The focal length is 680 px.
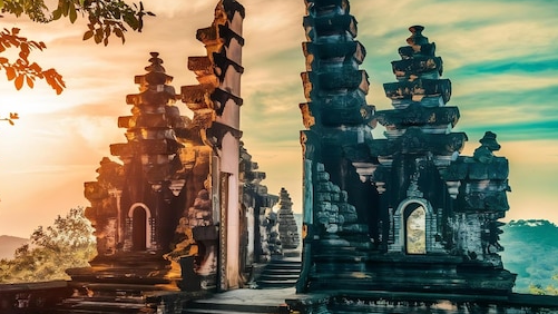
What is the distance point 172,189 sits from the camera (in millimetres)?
18734

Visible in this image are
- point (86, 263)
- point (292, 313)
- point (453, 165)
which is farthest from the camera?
point (86, 263)

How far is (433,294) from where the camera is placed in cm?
1366

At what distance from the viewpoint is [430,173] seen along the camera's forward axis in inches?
614

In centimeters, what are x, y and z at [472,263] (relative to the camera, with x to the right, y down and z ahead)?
(421, 231, 1493)

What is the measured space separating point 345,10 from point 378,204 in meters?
5.26

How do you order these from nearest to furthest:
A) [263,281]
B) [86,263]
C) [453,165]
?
[453,165]
[263,281]
[86,263]

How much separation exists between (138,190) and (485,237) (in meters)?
9.50

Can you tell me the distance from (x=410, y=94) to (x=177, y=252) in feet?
21.9

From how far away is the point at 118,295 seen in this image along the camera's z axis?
16.8m

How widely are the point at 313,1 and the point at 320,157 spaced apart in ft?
13.5

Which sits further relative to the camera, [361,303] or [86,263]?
[86,263]

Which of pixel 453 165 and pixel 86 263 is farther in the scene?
pixel 86 263

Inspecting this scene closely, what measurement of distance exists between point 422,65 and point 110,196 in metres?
9.49

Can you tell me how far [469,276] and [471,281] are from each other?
664 millimetres

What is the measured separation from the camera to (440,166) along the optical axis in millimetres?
15484

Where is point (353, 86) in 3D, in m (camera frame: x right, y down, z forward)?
(1.84, -1.74, 16.85)

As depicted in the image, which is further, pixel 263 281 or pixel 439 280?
pixel 263 281

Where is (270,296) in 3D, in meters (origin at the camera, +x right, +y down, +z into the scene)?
(-0.20, 3.08, 15.05)

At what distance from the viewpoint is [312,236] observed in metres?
16.1

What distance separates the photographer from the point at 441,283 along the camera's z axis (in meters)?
14.4

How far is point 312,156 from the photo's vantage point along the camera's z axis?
1645 centimetres

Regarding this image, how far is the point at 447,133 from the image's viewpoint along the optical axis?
51.7 ft
